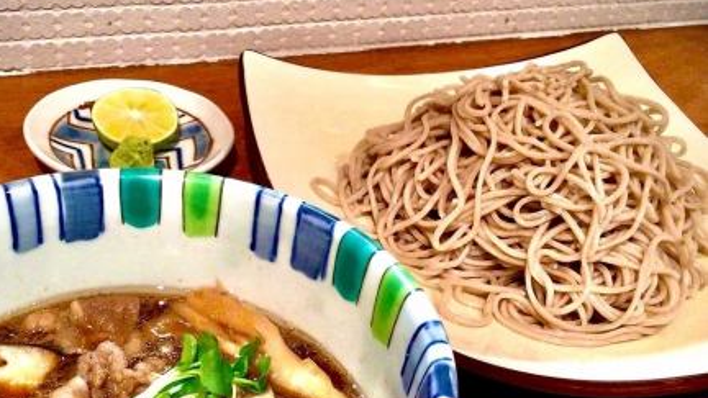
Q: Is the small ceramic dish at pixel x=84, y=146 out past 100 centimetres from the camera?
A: Nope.
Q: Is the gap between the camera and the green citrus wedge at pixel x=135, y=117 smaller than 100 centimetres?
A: Yep.
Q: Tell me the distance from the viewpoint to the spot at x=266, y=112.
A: About 56.4 centimetres from the camera.
